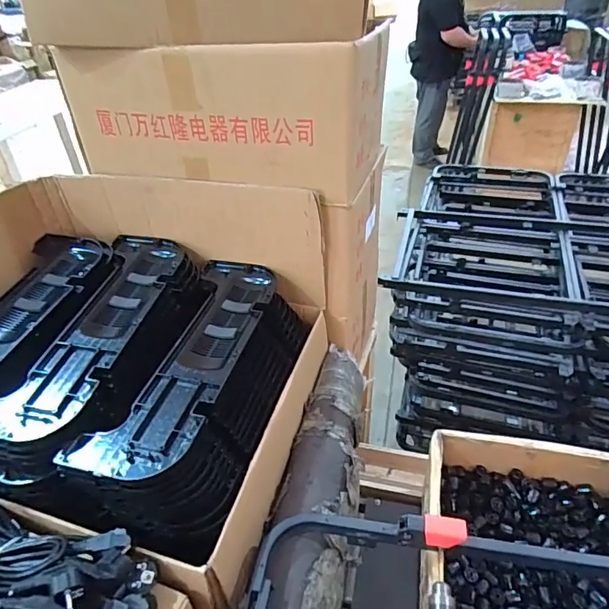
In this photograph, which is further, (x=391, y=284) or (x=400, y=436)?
(x=400, y=436)

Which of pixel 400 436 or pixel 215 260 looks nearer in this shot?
pixel 215 260

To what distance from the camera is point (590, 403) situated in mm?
1379

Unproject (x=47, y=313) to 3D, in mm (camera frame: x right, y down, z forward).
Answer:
(-436, 16, 798)

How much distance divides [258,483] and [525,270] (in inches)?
54.40

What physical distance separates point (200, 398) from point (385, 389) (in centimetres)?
143.8

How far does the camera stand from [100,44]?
0.741m

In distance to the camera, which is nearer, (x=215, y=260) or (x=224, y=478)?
(x=224, y=478)

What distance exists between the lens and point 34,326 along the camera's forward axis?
2.529 ft

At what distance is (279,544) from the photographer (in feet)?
2.172

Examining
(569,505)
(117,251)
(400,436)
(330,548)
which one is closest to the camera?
(330,548)

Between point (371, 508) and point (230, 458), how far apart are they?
0.370m

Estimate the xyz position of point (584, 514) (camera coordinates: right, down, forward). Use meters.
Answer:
(0.470, 0.353, 0.791)

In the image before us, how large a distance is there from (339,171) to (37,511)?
26.87 inches

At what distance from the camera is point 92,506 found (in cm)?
67.8

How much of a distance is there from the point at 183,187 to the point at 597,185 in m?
1.941

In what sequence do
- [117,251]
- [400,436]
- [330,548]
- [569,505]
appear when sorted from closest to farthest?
1. [330,548]
2. [569,505]
3. [117,251]
4. [400,436]

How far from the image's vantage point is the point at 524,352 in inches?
53.38

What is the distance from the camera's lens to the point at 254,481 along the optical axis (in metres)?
0.685

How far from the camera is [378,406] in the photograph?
1.966 m

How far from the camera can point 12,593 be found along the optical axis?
493 millimetres

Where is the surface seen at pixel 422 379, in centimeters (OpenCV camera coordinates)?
(38.4, 24.6, 153.8)

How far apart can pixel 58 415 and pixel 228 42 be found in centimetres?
62.4
